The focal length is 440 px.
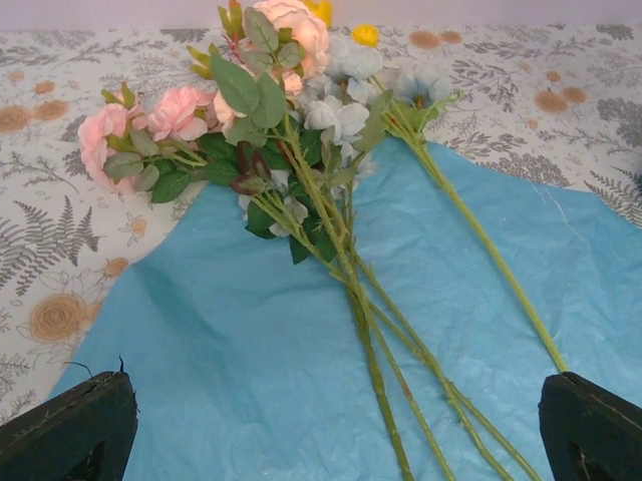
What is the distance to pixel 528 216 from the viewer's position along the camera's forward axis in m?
0.421

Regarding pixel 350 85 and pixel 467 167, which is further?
pixel 467 167

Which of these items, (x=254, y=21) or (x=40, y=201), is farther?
(x=40, y=201)

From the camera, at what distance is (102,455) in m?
0.085

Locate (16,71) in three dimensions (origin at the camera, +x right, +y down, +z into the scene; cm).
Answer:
(-33.7, -18.7, 48.3)

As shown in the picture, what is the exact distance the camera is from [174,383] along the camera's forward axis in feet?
0.991

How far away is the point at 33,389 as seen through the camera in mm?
312

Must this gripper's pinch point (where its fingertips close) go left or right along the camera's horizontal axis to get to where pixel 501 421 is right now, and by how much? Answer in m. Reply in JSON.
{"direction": "right", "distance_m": 0.131}

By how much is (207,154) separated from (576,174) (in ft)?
1.269

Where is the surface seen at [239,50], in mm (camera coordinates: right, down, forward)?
(-67, -157, 358)

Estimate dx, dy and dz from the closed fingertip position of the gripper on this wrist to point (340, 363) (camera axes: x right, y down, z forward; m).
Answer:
(0.011, 0.061, 0.240)

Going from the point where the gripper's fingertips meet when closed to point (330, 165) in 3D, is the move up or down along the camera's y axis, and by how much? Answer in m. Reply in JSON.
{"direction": "up", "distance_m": 0.098}

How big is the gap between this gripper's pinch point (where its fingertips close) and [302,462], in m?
0.236

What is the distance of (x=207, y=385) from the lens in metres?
0.309

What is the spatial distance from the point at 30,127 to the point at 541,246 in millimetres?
517

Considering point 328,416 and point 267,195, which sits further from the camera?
point 267,195

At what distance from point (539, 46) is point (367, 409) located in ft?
1.780

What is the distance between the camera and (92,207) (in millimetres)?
396

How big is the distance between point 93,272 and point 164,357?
11.1 centimetres

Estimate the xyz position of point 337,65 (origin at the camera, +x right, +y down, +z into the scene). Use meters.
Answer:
(0.016, -0.163, 0.404)

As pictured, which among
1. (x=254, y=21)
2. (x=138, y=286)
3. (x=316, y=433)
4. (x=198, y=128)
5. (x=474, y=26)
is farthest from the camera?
(x=474, y=26)

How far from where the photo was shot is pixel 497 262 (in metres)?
0.389

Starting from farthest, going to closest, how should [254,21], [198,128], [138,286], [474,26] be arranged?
1. [474,26]
2. [198,128]
3. [254,21]
4. [138,286]

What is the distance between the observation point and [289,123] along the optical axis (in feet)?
1.221

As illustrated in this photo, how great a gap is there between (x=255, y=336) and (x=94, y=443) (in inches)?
10.39

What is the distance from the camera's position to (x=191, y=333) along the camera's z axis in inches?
12.86

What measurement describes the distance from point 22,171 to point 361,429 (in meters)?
0.383
